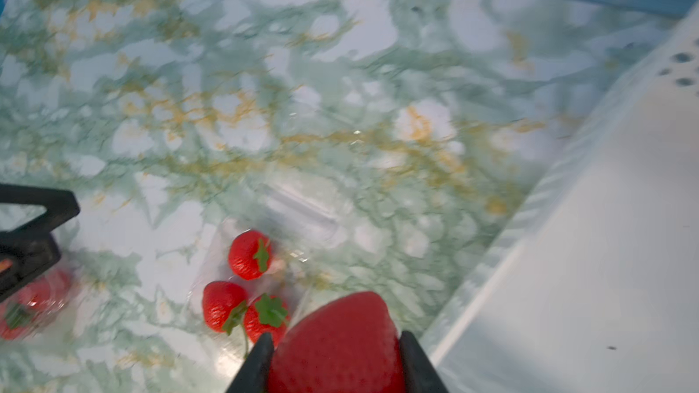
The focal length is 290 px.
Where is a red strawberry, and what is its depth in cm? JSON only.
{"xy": [337, 389], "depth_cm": 7.0}
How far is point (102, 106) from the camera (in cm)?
35.1
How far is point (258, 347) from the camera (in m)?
0.08
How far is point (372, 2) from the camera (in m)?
0.29
